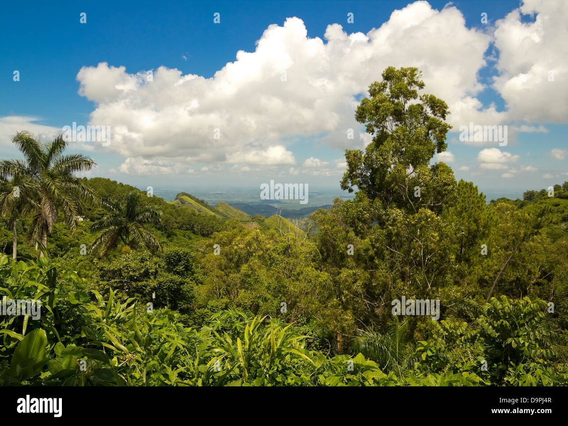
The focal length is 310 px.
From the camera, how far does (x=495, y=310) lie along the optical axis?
292 cm

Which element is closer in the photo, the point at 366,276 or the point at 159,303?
the point at 366,276

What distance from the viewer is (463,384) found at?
1.71 m

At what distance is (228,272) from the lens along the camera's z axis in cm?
2309

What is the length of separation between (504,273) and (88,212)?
4751 centimetres

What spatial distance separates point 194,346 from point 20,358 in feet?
3.40

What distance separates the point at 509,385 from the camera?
2.29m

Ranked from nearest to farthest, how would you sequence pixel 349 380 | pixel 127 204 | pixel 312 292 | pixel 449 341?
1. pixel 349 380
2. pixel 449 341
3. pixel 312 292
4. pixel 127 204

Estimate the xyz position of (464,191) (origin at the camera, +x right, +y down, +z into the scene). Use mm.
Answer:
(7169, -854, 12106)

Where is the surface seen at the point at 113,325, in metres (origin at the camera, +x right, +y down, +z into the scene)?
(-1.00, 0.66, 1.79)

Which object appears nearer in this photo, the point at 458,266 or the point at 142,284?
the point at 458,266

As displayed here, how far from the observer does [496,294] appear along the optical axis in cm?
1291

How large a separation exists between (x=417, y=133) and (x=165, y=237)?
38288 mm

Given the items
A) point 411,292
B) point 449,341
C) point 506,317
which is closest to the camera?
point 506,317

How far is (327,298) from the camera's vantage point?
12451mm

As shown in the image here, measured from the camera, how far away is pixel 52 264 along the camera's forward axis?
1.73m

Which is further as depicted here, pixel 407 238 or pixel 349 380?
pixel 407 238

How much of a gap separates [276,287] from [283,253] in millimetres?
4155

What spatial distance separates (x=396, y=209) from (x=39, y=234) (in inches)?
666

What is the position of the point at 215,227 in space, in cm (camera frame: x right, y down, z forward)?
(-1199, 254, 5332)

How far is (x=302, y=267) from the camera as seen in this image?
17280mm

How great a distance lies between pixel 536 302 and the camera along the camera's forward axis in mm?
2831

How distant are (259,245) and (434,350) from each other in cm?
2098
